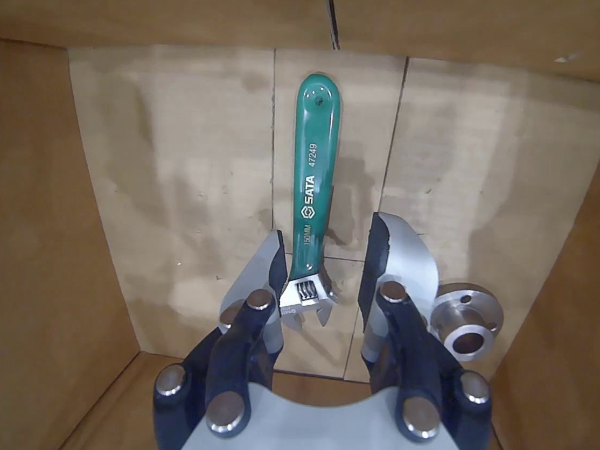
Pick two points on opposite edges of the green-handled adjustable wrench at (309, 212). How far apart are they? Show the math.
Actual size ≈ 13.3 cm
Endpoints: (307, 311), (313, 74)
Size in the image = √((313 − 307)² + (311 − 74)²) = 237 px
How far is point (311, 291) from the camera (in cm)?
16.4
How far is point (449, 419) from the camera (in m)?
0.063
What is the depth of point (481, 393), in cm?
6.5
